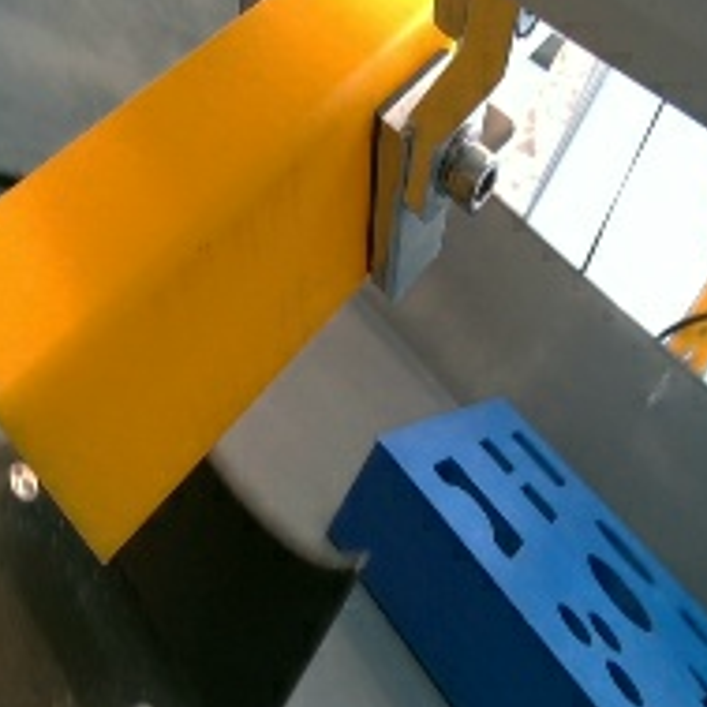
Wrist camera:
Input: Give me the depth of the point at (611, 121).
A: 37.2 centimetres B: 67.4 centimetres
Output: B
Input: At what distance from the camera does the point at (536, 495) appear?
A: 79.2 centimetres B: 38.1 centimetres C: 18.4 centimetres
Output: B
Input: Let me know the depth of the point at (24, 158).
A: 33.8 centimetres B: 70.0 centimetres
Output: A
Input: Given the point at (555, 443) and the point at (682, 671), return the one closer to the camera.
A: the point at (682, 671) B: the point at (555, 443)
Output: A
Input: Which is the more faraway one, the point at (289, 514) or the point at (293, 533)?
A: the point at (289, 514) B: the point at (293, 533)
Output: A
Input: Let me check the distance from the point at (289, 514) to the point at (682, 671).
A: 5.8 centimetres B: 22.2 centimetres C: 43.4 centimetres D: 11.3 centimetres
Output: B
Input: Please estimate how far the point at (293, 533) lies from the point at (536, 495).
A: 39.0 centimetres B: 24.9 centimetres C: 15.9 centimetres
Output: B
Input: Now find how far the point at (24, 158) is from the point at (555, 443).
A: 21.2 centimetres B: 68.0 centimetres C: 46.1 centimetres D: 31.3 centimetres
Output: C
